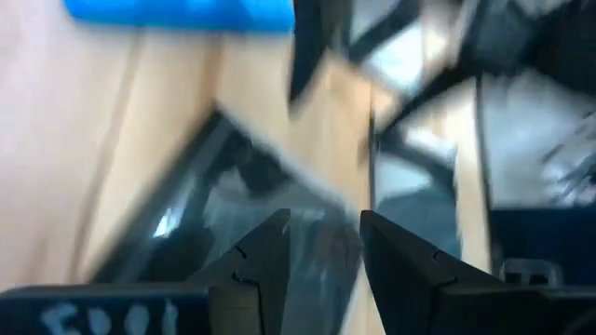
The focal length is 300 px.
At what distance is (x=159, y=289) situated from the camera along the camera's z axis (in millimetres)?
35

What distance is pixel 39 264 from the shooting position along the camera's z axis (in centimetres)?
13.0

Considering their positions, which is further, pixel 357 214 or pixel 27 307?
pixel 357 214

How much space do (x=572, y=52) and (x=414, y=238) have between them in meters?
0.100

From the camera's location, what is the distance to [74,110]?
6.07 inches

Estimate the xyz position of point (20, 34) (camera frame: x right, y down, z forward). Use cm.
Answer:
(-13.8, -6.7, 14.8)

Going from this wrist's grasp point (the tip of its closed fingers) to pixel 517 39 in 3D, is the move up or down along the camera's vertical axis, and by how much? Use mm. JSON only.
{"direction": "up", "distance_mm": 72}

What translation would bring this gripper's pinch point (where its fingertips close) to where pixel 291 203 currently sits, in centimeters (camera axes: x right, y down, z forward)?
(-1.7, 0.4, 10.7)

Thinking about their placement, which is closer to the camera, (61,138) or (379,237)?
(379,237)

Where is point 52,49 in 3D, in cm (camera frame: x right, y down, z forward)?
(-12.8, -6.3, 15.4)

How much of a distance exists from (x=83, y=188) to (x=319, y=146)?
159mm

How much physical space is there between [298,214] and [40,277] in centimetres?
14.3

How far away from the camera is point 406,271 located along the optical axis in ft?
0.232

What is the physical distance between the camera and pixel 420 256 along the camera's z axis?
71 millimetres

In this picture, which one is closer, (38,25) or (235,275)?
(235,275)

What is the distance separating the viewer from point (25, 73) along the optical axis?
146mm

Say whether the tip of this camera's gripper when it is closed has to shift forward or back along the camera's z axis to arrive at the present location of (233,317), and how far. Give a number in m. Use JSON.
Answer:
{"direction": "back", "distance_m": 0.066}

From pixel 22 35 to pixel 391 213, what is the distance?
26.6 centimetres

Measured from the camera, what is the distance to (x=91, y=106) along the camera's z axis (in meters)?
0.159

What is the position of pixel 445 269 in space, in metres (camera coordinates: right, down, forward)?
(0.031, 0.021, 0.065)

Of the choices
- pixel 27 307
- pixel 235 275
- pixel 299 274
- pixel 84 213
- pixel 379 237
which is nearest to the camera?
pixel 27 307

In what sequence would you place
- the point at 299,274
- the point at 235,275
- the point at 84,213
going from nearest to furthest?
the point at 235,275
the point at 84,213
the point at 299,274

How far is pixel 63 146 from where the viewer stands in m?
0.148

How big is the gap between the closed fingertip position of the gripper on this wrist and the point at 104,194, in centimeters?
12.0

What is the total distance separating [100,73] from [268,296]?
0.537ft

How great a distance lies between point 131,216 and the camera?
158 mm
